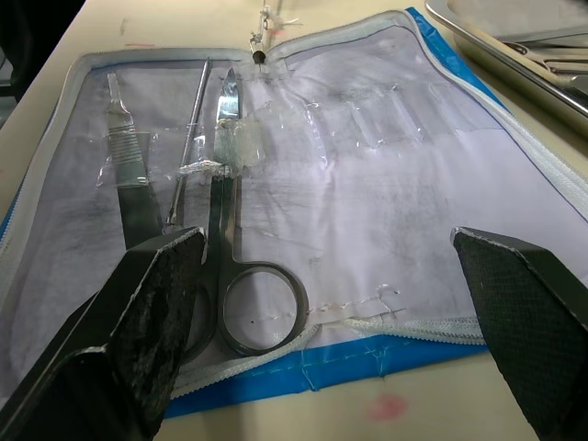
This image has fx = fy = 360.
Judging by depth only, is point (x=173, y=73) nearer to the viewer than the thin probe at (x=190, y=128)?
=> no
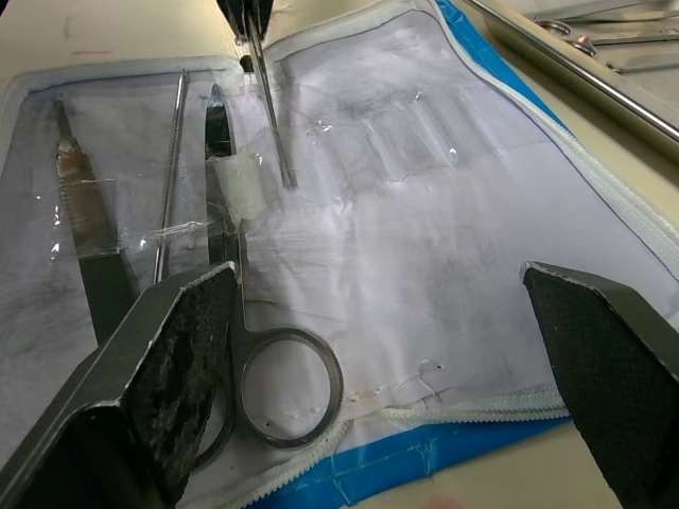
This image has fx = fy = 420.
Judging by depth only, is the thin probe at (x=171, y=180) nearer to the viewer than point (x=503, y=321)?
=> no
